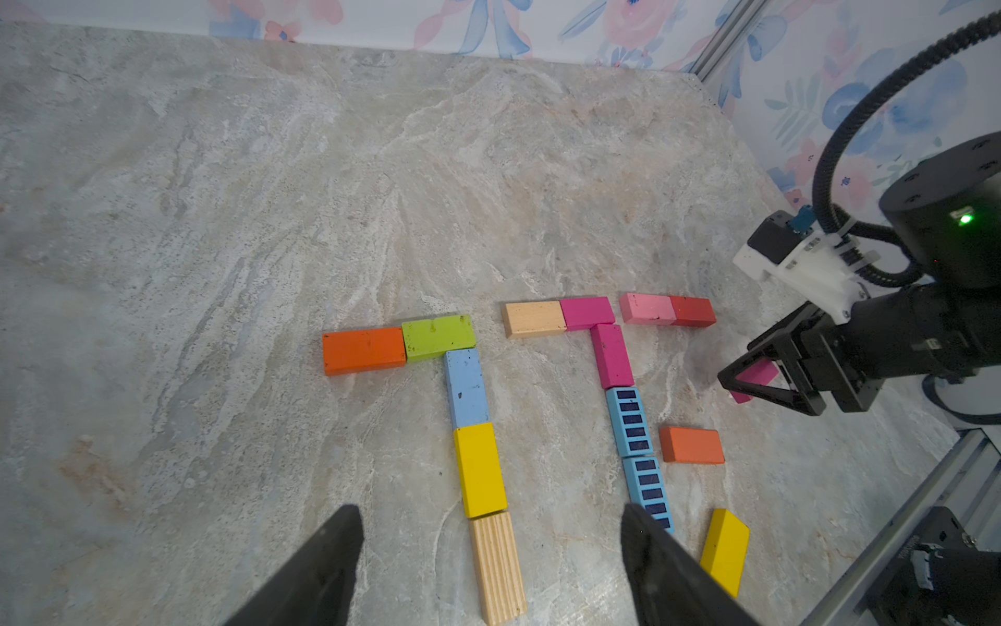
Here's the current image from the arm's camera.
the orange block at (356, 350) est. width - 1.2 inches.
farther target (the orange block at (356, 350), the pink block at (606, 333)) - The pink block.
the orange block at (356, 350) measured length - 2.4 inches.
